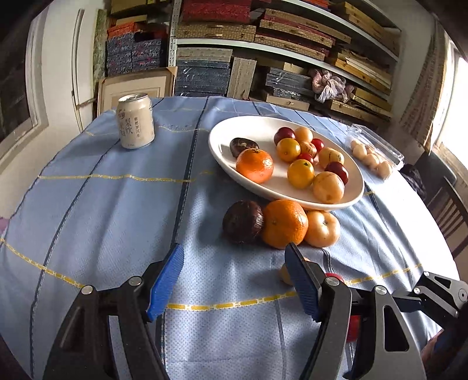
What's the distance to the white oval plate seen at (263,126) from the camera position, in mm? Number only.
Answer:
340
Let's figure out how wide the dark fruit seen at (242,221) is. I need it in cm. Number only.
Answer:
3.6
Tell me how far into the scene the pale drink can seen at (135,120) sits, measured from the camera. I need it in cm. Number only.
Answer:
23.3
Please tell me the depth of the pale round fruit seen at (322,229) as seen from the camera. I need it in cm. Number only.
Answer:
16.1
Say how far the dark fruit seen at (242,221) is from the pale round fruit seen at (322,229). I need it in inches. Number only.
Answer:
3.2
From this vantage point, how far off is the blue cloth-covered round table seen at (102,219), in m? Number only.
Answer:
0.162
